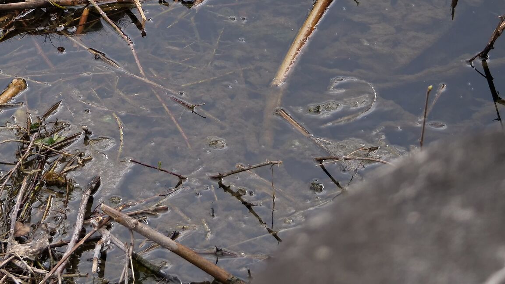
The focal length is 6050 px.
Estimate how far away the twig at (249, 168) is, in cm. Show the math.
Edges: (213, 179), (275, 160)
Actual size ≈ 10.6 cm
Apparent size = √((275 - 213)² + (179 - 160)²) = 65 px
Depth = focal length · actual size / apparent size = 6050 · 10.6 / 65 = 986.6 cm
